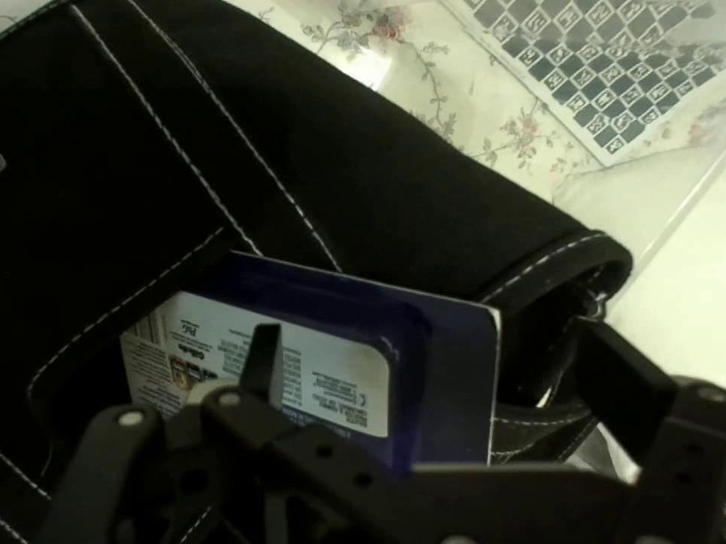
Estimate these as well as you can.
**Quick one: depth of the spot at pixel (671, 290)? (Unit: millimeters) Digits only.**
544

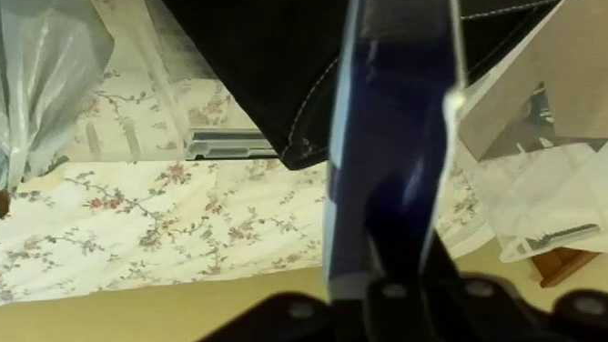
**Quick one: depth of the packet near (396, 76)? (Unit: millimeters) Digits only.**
118

